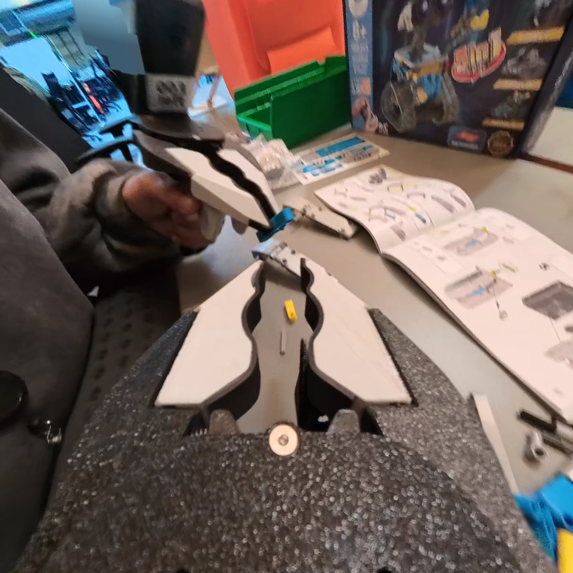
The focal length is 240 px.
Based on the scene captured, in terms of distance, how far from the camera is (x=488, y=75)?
12.04 inches

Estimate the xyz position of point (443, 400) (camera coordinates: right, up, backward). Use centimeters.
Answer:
(4.1, -3.0, -6.3)

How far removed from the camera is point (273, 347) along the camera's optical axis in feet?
0.74

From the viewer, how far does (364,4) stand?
0.37 meters

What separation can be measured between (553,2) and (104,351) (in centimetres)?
56.1

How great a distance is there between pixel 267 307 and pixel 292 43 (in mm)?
717

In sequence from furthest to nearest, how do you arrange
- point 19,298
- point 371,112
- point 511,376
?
1. point 371,112
2. point 19,298
3. point 511,376

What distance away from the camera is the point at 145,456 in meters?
0.05

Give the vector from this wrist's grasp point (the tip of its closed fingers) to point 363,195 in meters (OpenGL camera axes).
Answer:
(0.111, 0.115, -0.193)

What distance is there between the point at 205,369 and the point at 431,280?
22.2 centimetres

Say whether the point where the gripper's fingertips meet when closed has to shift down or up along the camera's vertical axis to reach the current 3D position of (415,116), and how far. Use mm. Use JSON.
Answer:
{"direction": "up", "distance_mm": 274}

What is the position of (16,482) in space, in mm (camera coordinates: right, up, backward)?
(-176, -128, -157)

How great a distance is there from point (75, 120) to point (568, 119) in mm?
5188

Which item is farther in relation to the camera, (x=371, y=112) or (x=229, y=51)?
(x=229, y=51)

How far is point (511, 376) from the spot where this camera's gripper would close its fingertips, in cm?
18.1

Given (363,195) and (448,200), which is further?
(363,195)

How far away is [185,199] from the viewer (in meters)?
0.20

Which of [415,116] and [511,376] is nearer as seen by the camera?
[511,376]

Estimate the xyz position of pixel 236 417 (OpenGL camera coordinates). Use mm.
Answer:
(-15, -40, -73)

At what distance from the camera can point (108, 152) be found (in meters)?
0.90

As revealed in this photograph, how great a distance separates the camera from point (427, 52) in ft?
1.13

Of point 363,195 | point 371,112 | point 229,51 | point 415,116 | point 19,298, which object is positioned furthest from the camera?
point 229,51

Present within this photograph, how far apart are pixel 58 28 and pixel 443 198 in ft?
23.78

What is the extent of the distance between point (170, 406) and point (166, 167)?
0.17 meters

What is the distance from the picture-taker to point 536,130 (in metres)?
0.32

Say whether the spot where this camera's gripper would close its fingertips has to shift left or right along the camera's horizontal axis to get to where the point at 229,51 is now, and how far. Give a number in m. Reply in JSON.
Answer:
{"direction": "left", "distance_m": 0.160}

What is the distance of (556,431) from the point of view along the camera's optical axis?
14.4 centimetres
